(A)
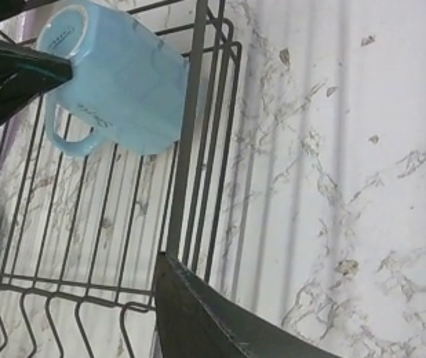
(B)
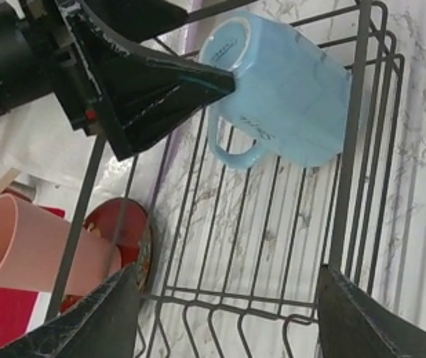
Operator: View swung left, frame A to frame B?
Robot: yes
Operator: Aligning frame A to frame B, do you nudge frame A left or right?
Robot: right
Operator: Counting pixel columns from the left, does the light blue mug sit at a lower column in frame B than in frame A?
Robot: no
